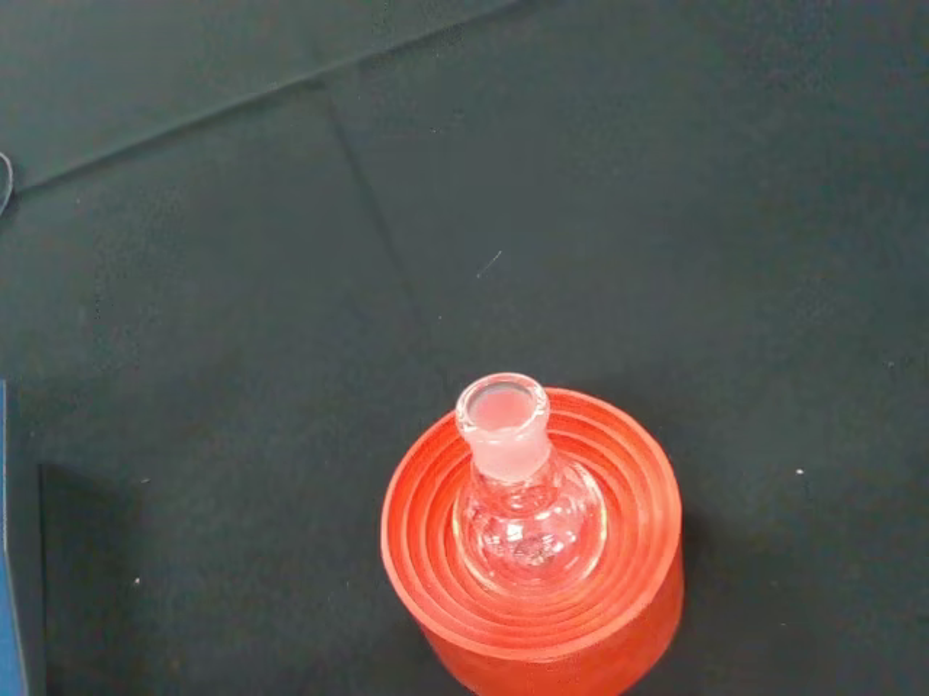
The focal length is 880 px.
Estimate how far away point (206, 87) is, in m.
0.568
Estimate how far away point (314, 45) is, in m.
0.575
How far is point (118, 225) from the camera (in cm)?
49.7
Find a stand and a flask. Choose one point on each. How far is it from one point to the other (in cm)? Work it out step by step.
Stand: at (436, 579), depth ≈ 28.1 cm
Flask: at (520, 500), depth ≈ 26.4 cm
Offset across the image ≈ 3.8 cm
Depth offset = 28.1 − 26.4 = 1.7 cm
Total distance = √(offset across the image² + depth offset²) = √(3.8² + 1.7²) = 4.2 cm
